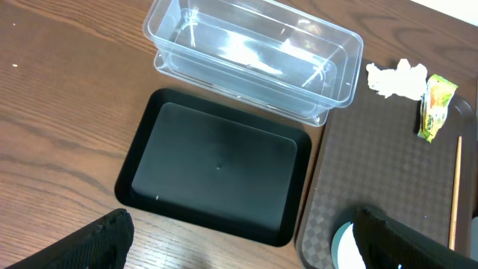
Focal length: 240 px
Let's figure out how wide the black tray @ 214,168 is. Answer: About 0.197 m
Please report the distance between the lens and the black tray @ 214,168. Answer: About 0.399 m
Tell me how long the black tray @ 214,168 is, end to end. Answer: About 0.281 m
